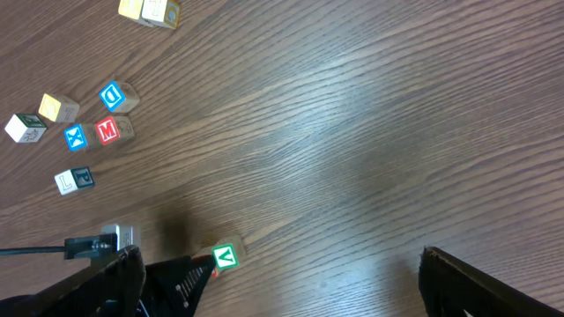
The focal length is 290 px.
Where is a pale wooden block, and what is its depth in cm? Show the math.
Location: (75, 180)
Opposite edges: (71, 169), (77, 189)
Size in the image = √((77 − 71)² + (189 − 169)²) = 21 px
Physical size ≈ 2.9 cm
Depth = focal length × physical size / size in the image = 290 × 2.9 / 21 = 40.0 cm
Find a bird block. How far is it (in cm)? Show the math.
Location: (26, 128)
Opposite edges: (15, 141), (34, 115)
Size in the image = √((34 − 15)² + (141 − 115)²) = 32 px
Physical size ≈ 4.5 cm
Depth = focal length × physical size / size in the image = 290 × 4.5 / 32 = 40.8 cm
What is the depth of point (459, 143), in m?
0.31
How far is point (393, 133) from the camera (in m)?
0.33
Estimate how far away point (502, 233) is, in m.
0.31
